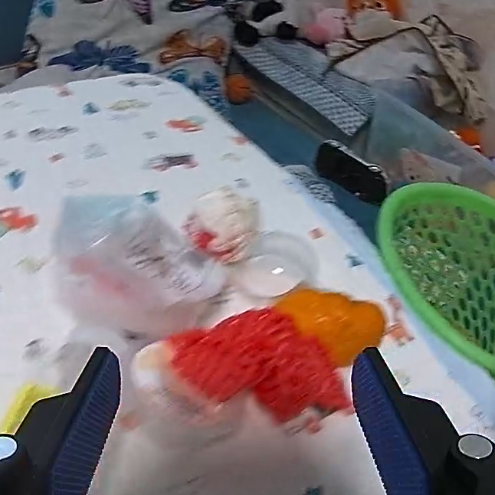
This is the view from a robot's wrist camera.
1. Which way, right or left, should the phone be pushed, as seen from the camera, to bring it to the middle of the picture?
left
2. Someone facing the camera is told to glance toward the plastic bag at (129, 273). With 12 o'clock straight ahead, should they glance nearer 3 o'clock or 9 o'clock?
3 o'clock
